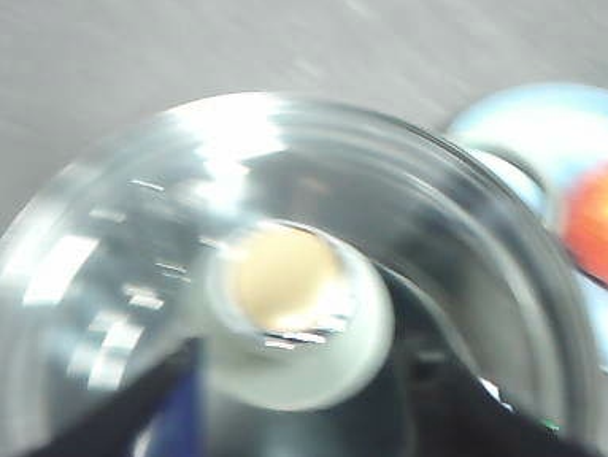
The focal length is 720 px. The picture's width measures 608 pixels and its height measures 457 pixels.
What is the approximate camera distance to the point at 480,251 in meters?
0.32

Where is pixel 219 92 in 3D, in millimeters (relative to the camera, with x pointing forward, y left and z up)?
(518, 61, 98)

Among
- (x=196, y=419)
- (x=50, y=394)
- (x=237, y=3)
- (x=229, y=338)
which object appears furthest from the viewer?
(x=237, y=3)

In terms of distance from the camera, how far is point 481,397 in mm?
103

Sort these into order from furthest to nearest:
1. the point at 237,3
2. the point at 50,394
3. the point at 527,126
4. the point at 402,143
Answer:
the point at 237,3 > the point at 527,126 > the point at 402,143 > the point at 50,394

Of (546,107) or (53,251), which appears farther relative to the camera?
(546,107)

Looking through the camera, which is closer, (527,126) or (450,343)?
(450,343)

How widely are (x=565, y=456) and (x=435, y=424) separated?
0.03 metres

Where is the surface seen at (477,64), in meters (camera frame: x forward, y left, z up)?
(0.535, -0.129, 0.123)

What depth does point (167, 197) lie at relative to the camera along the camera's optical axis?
33.2cm

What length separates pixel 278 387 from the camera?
23.9 centimetres

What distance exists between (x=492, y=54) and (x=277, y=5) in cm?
17.0

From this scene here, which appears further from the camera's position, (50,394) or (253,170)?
(253,170)

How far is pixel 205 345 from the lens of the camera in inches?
9.81

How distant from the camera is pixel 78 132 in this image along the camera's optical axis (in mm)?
499

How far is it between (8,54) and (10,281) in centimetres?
30.0

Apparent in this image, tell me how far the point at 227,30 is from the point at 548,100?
0.24m

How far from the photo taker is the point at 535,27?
55.3cm

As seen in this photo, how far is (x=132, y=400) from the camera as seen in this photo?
0.336ft

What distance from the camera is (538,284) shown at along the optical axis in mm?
298

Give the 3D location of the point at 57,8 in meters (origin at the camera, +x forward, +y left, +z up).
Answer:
(0.556, 0.190, 0.170)

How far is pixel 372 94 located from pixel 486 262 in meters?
0.24

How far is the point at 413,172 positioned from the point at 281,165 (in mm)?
61
